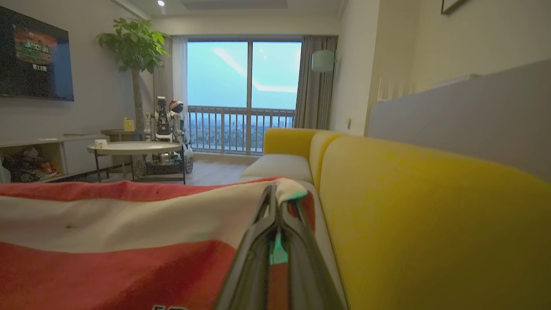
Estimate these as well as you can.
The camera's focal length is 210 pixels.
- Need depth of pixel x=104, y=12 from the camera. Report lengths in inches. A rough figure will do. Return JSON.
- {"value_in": 102}
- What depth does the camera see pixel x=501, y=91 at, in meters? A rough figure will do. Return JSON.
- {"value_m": 0.52}
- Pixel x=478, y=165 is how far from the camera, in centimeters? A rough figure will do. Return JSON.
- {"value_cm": 32}
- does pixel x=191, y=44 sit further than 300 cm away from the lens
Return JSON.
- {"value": true}
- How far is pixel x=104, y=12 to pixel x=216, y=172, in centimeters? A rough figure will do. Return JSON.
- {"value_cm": 250}
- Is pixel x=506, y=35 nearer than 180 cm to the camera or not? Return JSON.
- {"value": true}
